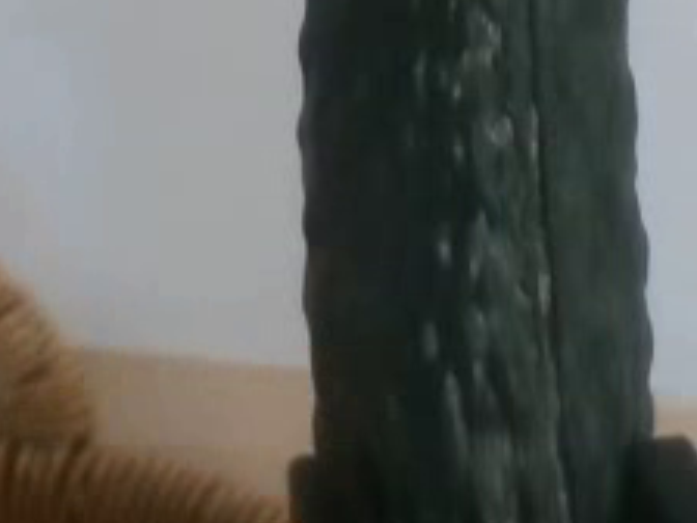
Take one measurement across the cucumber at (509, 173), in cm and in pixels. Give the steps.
True span ≈ 3.1 cm
Opposite edges: (304, 183), (637, 168)
Span in pixels = √((637 - 304)² + (183 - 168)²) = 333 px
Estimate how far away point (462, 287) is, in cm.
15.6
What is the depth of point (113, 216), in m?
0.444
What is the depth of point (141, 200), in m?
0.447
